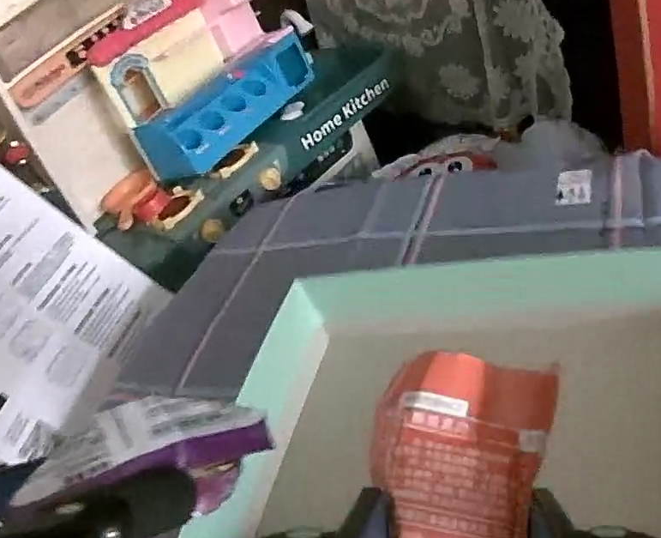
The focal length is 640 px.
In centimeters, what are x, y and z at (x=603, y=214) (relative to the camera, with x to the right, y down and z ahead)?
(19.7, -4.4, 43.3)

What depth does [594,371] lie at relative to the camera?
1.077 ft

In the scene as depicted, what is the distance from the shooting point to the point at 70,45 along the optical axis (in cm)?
82.6

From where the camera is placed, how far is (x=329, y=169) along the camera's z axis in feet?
3.209

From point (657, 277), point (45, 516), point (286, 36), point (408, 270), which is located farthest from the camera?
point (286, 36)

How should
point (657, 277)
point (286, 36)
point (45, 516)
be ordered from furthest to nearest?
1. point (286, 36)
2. point (657, 277)
3. point (45, 516)

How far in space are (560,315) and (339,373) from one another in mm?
148

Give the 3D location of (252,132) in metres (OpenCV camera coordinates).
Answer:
(-0.123, -0.208, 0.957)

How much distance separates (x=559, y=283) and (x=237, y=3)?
0.768 metres

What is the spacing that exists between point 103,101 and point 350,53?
1.416 ft

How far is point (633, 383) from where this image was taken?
31.2cm

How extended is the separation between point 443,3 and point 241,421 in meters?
0.883

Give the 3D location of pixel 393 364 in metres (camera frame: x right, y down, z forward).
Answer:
(0.040, 0.060, 0.401)

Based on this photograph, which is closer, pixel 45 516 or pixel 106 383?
pixel 45 516

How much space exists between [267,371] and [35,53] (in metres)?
0.678

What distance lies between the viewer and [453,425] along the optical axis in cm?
14.2

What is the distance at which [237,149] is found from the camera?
90.7 cm

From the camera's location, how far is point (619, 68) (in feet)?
1.833

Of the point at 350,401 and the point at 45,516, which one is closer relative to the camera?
the point at 45,516

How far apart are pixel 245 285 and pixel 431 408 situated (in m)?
0.424

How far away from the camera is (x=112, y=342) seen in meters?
0.649

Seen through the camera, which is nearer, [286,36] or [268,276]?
[268,276]

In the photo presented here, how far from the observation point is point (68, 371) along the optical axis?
0.604 metres
